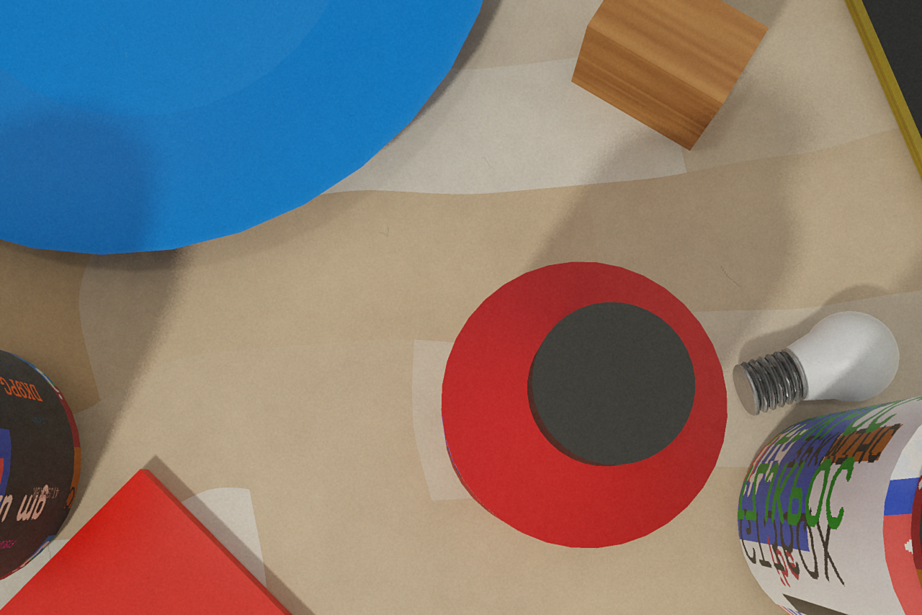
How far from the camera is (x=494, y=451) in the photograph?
0.217 metres

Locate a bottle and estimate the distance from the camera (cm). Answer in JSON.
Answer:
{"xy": [583, 405], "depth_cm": 18.8}

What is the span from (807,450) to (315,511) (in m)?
0.148

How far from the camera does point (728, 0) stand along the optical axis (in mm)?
353

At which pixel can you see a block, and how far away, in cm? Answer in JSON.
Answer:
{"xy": [667, 60], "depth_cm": 30.3}

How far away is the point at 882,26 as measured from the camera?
34.3cm

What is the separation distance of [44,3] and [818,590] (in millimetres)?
300

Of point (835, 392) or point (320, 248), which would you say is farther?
point (320, 248)

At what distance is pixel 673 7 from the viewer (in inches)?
12.06

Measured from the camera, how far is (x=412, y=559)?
12.59 inches

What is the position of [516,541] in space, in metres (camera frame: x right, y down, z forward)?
(0.017, 0.073, 0.321)

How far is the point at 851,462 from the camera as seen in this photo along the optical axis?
0.778 feet

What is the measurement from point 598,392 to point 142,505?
0.181 m

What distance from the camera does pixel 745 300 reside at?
335mm

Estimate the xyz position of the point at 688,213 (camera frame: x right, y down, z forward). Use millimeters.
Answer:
(75, -31, 340)

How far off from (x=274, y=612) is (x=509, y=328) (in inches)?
5.54

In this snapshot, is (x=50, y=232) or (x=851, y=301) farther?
(x=851, y=301)

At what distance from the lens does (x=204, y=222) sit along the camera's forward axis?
0.314 metres
